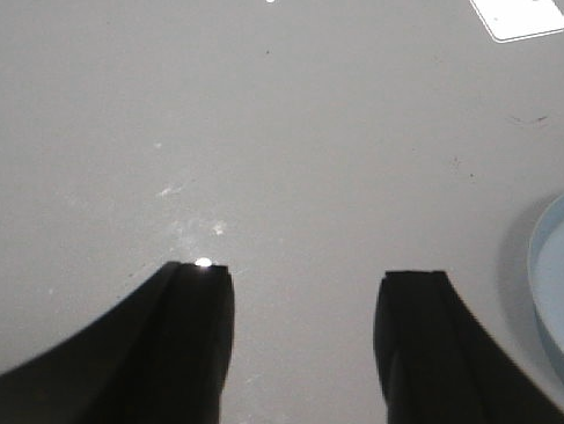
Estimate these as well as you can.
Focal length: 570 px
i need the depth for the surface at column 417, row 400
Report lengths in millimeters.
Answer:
80mm
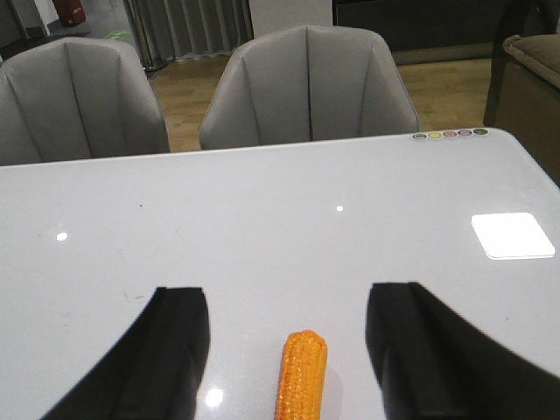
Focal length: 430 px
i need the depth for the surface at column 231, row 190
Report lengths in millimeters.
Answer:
756mm
